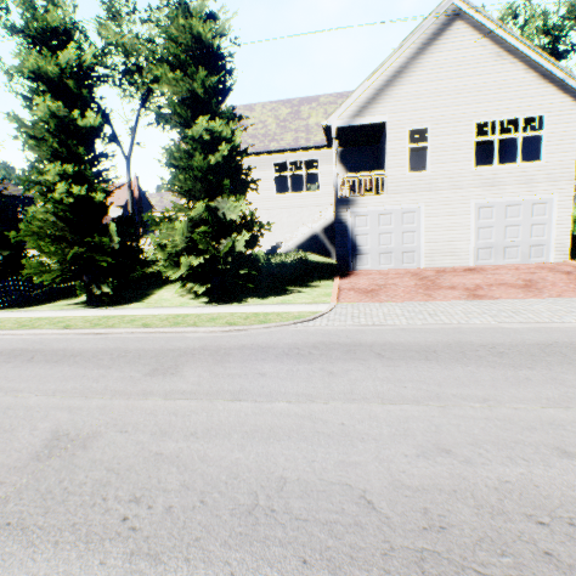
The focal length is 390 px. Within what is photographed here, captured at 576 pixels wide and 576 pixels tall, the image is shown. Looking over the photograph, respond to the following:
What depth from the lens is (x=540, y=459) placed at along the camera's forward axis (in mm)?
4190

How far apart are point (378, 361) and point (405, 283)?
29.6 feet

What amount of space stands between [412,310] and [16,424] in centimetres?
988

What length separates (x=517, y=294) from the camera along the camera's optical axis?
13.3m

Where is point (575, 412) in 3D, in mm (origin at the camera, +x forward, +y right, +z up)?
(5176, 3782, -1652)

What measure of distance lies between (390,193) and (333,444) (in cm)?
1572

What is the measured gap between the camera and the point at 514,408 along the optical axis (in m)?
5.36

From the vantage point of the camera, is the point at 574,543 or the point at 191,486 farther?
the point at 191,486

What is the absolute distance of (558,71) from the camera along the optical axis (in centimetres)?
1642

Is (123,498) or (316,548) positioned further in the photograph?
(123,498)

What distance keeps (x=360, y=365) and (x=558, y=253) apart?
15.2 m

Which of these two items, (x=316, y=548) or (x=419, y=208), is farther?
(x=419, y=208)

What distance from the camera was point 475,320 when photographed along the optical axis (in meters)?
10.2

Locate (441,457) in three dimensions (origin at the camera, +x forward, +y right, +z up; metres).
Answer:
(4.31, 1.71, -1.90)

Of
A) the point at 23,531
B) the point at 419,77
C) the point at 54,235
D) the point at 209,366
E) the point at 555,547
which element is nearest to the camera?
the point at 555,547

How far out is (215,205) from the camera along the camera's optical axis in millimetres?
14809

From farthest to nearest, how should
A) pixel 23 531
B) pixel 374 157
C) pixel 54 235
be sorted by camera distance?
pixel 374 157 → pixel 54 235 → pixel 23 531

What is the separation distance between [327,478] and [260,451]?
0.93m

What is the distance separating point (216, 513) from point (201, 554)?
48 centimetres

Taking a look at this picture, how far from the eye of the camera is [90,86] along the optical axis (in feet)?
51.5

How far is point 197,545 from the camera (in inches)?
127

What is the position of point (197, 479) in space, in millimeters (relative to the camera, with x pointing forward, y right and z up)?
(4117, -986, -2084)

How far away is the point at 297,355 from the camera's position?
8.12 m
